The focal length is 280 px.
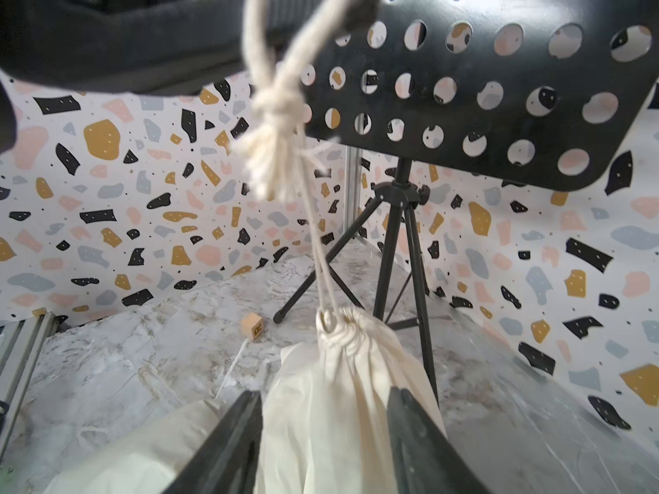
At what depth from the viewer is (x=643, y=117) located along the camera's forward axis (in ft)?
1.05

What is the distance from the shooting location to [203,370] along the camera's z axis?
45.6 cm

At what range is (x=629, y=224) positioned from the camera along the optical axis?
1.155ft

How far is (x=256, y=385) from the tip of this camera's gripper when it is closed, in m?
0.39

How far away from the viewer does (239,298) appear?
1.974 feet

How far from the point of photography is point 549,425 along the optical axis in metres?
0.40

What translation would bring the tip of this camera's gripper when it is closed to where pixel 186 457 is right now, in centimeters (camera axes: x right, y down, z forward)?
(-14.3, 14.6, 18.1)

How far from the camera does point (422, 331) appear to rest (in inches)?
14.32

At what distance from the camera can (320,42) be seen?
0.06 m

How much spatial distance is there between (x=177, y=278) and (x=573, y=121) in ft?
2.43

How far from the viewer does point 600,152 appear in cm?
24.7

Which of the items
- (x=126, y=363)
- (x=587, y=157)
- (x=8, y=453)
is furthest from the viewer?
(x=126, y=363)

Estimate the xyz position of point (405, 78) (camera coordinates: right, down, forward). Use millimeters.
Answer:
(83, -173, 304)

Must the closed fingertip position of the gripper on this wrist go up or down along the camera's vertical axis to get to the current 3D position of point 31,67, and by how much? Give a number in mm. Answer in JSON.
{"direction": "up", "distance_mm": 85}

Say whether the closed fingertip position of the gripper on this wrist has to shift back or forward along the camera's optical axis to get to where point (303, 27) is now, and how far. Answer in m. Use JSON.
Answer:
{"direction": "back", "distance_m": 0.036}

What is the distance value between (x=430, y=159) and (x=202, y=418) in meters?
0.40

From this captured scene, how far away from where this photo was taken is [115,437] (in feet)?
1.22

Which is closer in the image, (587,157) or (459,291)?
(587,157)

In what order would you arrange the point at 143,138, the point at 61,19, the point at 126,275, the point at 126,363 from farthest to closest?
the point at 126,275 → the point at 143,138 → the point at 126,363 → the point at 61,19

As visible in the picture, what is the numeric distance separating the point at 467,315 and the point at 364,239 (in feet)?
1.15

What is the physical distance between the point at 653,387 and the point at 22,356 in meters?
0.96

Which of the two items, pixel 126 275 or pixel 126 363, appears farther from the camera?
pixel 126 275

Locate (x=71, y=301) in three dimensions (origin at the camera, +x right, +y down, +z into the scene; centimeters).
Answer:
(-53.8, 10.6, 57.1)

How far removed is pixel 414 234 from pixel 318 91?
0.709ft

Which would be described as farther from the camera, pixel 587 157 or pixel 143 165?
pixel 143 165

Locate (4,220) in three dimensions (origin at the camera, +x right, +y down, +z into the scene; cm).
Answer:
(-56.3, -4.3, 47.3)

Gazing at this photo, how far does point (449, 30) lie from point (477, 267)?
0.40 meters
